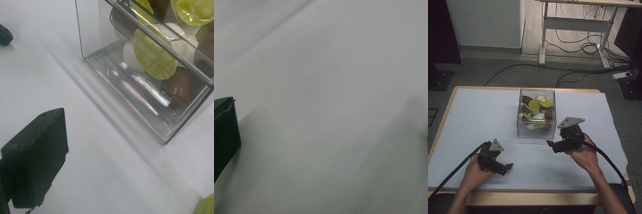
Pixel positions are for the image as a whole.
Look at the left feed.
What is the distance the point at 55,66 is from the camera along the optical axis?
258 mm

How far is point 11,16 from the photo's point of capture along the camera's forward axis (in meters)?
0.305

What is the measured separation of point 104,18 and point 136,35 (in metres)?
0.051

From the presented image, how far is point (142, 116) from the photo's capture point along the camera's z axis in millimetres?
223

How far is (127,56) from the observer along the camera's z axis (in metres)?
0.221

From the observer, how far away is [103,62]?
0.261m

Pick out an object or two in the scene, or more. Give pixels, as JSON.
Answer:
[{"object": "clear box", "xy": [146, 95]}]

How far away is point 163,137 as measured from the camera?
0.688ft

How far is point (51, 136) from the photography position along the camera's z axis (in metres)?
0.081

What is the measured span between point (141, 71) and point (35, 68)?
0.444 feet

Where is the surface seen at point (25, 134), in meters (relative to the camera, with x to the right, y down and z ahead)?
(-0.030, 0.010, 0.075)

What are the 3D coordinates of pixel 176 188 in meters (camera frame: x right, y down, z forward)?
(0.068, 0.081, 0.185)

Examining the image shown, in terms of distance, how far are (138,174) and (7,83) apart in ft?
0.610

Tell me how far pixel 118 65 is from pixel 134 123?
82mm

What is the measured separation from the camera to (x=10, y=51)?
0.886ft

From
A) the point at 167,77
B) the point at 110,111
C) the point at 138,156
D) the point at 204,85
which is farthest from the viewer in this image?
the point at 110,111

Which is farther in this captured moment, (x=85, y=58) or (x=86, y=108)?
(x=85, y=58)

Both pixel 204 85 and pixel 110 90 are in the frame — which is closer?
pixel 204 85
